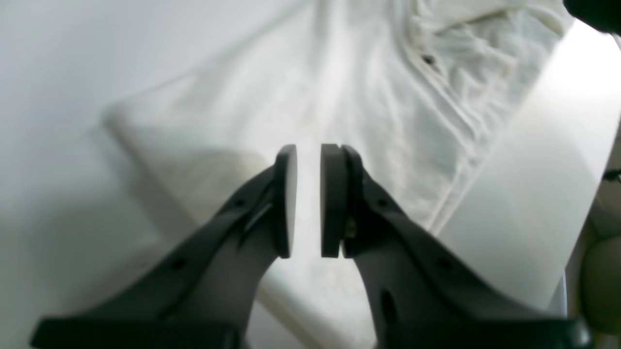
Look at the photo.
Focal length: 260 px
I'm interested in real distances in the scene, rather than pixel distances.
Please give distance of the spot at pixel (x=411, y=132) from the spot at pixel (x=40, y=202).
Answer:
23.5 cm
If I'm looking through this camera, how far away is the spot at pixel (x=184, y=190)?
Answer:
14.9 cm
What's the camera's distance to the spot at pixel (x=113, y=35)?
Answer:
15.3 cm
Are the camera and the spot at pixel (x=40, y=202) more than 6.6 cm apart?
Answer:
Yes
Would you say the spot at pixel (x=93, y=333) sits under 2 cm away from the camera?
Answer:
No
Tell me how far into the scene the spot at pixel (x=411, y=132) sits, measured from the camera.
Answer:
21.5 cm
